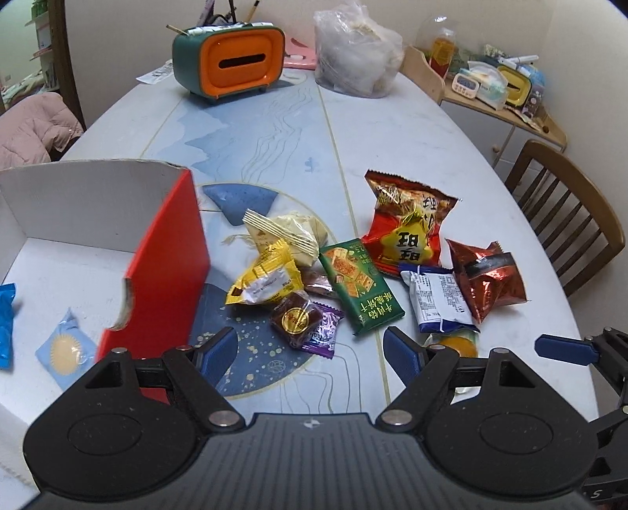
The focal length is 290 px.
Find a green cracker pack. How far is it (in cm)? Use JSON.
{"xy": [361, 286], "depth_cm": 23.7}
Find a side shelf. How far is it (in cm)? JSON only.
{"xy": [486, 110], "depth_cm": 64.0}
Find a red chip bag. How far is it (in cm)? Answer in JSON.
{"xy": [408, 224], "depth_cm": 24.7}
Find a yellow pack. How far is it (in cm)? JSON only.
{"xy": [267, 279], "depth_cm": 21.7}
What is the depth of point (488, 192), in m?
0.40
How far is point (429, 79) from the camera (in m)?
0.65
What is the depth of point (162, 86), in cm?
53.2
